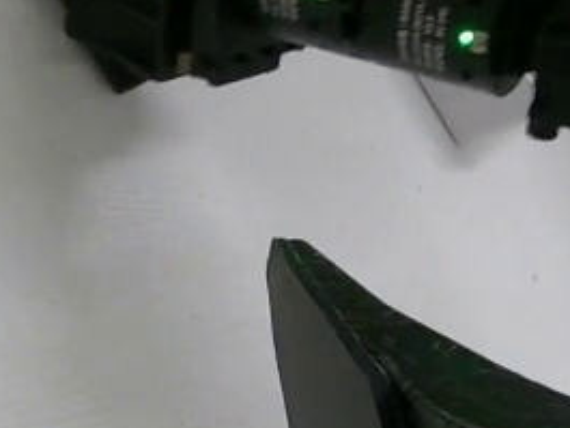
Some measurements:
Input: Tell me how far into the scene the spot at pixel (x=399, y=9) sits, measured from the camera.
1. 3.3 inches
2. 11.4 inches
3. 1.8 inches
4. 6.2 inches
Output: 2. 11.4 inches
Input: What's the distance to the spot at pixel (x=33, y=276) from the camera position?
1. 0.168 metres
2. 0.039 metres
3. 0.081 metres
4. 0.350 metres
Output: 4. 0.350 metres
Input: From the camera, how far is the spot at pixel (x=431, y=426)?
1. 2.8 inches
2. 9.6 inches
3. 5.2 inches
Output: 1. 2.8 inches
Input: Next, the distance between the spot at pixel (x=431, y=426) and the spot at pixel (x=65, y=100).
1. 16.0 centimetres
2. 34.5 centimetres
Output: 2. 34.5 centimetres
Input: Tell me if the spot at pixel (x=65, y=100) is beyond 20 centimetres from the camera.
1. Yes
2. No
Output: 1. Yes
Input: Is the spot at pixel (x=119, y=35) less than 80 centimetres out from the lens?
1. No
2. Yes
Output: 2. Yes
